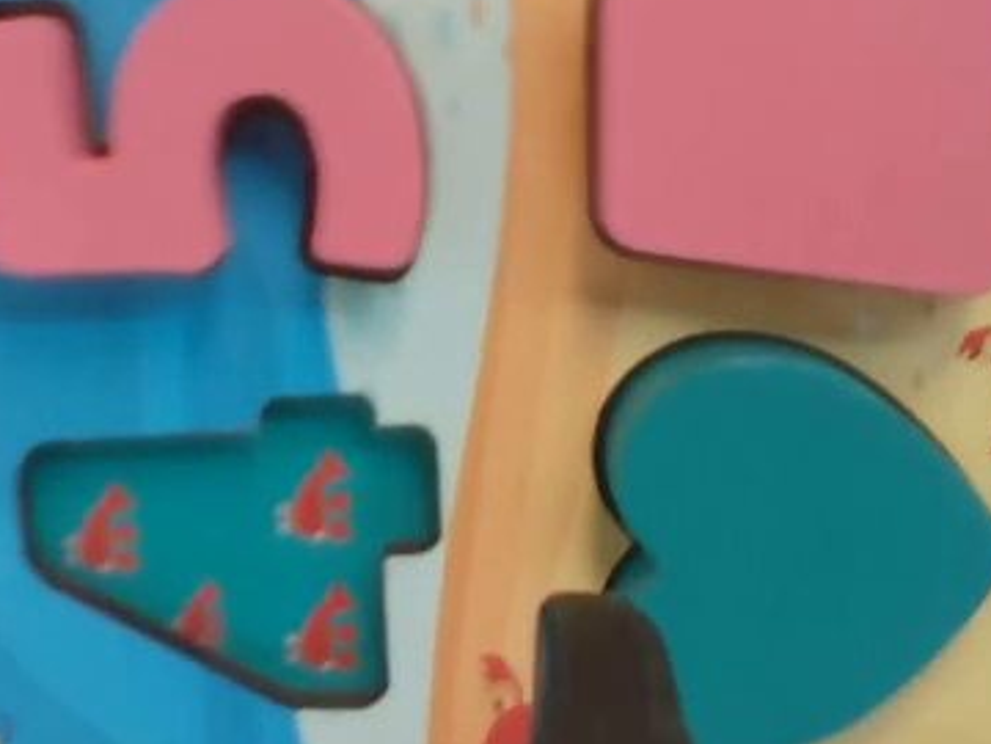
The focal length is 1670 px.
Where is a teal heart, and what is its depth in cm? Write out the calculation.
Pixel: (805, 541)
Opposite edges: (685, 339), (885, 698)
Span in pixels = sqrt((885 - 685)**2 + (698 - 339)**2) = 411 px
Physical span ~ 3.5 cm
Depth = focal length * physical span / span in pixels = 1670 * 3.5 / 411 = 14.2 cm
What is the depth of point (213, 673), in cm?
15.3
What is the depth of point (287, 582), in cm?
15.4
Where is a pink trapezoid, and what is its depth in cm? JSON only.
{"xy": [818, 89], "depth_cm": 13.2}
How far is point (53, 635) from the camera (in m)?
0.15
